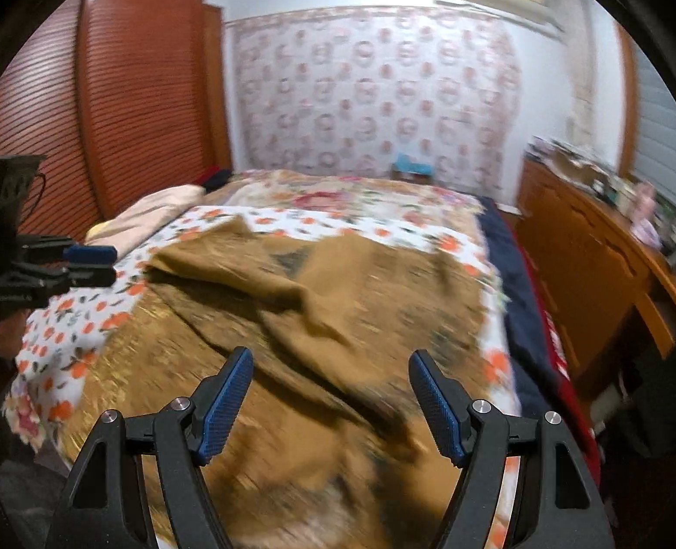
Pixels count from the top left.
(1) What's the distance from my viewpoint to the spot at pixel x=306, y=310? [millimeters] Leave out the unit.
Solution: 194
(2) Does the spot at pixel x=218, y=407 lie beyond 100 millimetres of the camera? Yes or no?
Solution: no
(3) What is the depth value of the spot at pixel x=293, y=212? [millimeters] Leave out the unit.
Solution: 433
